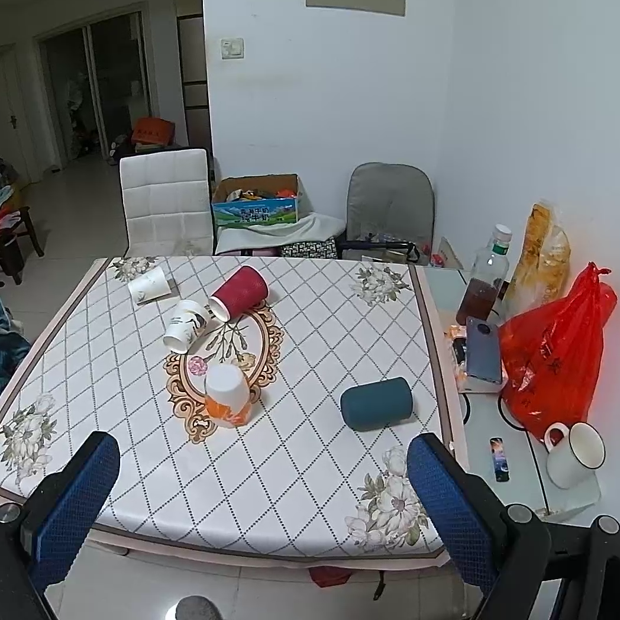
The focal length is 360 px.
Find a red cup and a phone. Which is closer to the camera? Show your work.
Red cup: at (238, 291), depth ≈ 80.1 cm
Phone: at (483, 351), depth ≈ 64.9 cm
Comparison: 64.9 < 80.1
Answer: phone
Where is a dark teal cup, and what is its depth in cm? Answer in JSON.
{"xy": [376, 404], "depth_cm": 61.3}
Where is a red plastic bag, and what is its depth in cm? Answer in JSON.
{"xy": [554, 357], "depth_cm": 49.1}
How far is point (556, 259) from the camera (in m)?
0.528
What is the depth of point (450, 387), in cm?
65.5
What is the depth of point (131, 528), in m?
0.505
